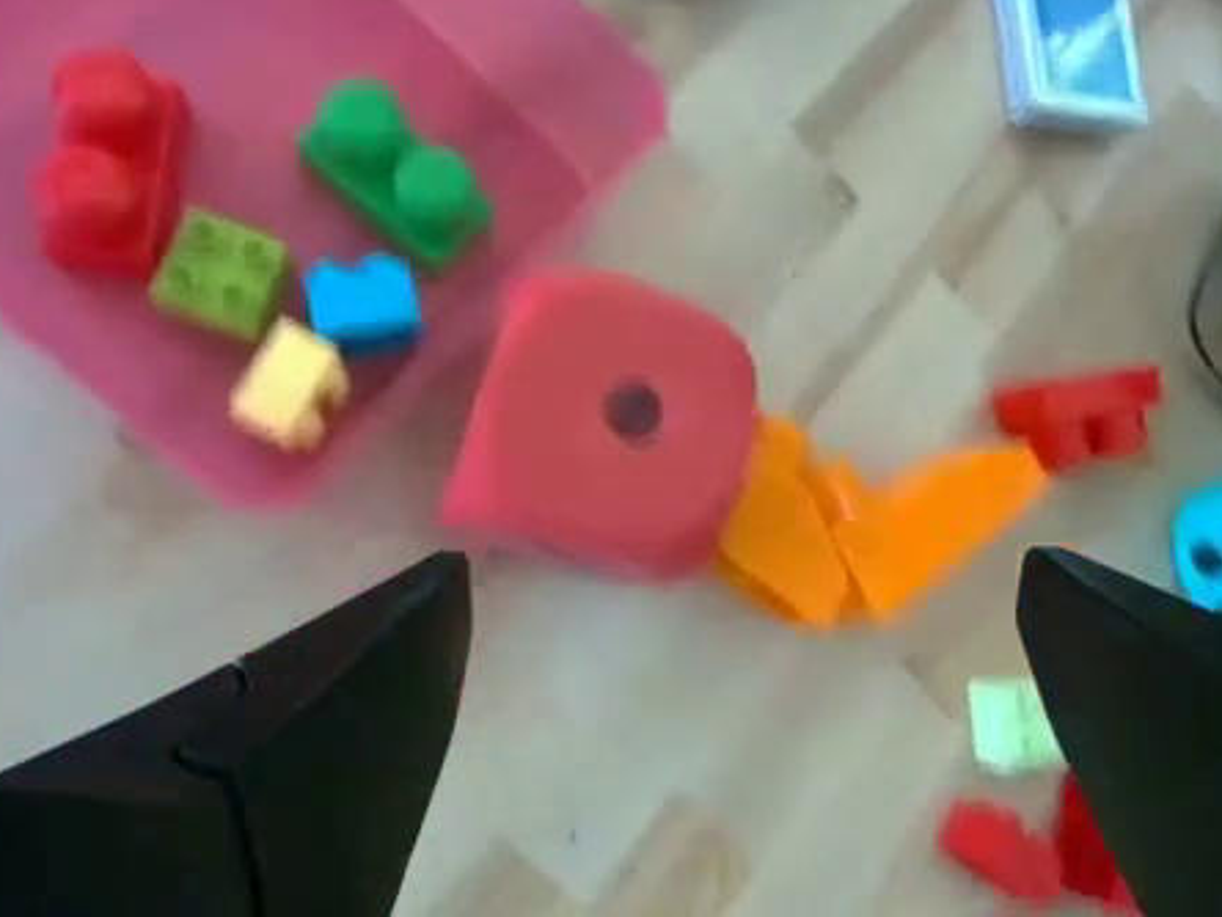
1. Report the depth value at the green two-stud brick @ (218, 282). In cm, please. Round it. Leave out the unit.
28
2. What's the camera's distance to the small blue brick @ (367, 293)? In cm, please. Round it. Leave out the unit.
28
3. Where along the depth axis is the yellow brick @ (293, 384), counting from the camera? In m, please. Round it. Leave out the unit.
0.27
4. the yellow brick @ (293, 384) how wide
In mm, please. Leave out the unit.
25
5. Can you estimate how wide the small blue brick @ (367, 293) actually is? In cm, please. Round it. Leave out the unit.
3
